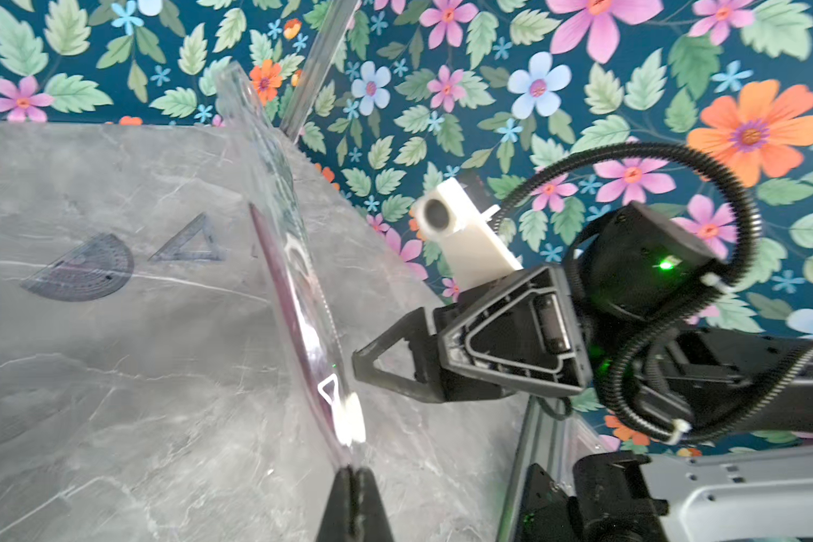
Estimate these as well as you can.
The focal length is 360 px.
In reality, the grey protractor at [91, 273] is 2.1 in wide.
